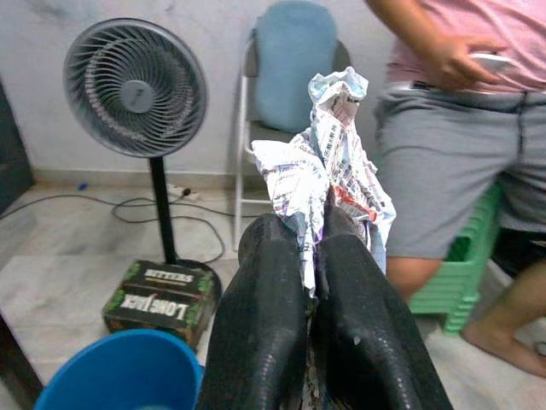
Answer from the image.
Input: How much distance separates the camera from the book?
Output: not in the image
Input: How far from the camera would you say point [67, 66] is?
Output: 61.7 centimeters
Input: Give the pixel coordinates of the crumpled printed paper wrapper.
Output: [328, 154]
